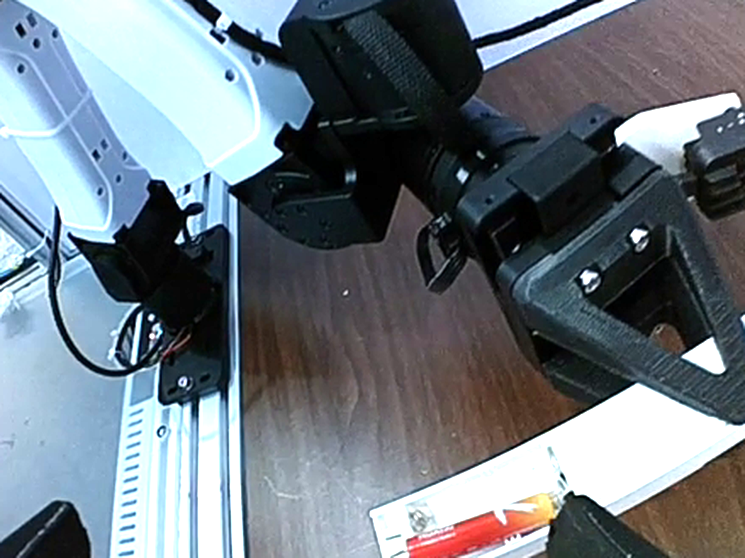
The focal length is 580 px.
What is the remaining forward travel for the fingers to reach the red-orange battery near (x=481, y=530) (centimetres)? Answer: 3.4 cm
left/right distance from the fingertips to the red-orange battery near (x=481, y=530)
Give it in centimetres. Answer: 4.5 cm to the right
